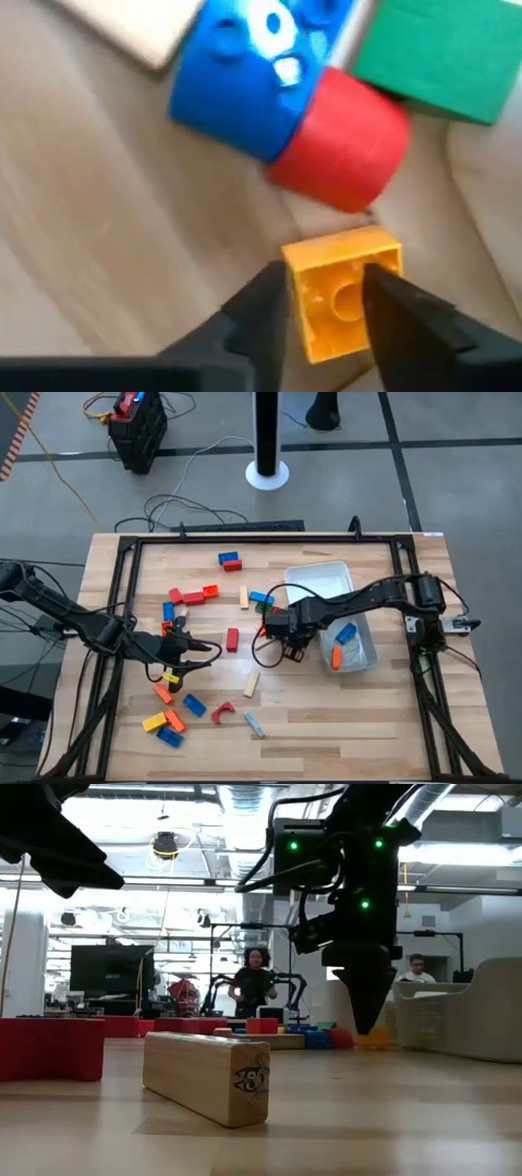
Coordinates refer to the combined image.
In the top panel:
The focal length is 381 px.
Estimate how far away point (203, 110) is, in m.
0.10
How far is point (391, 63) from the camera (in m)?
0.10
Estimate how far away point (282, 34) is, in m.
0.09
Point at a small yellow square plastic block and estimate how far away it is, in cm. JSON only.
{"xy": [337, 290], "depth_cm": 11.1}
